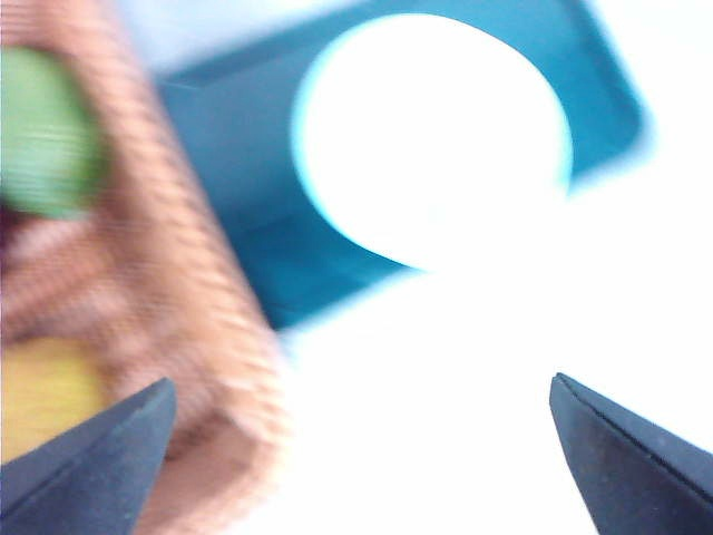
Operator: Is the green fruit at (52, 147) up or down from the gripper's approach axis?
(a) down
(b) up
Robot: b
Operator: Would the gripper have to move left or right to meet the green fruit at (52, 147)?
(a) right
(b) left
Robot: b
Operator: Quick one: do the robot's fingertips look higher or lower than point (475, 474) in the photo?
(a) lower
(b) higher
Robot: b
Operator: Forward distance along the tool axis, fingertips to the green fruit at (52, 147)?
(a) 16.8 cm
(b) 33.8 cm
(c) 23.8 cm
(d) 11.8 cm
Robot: d
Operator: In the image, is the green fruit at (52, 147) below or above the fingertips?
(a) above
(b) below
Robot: a
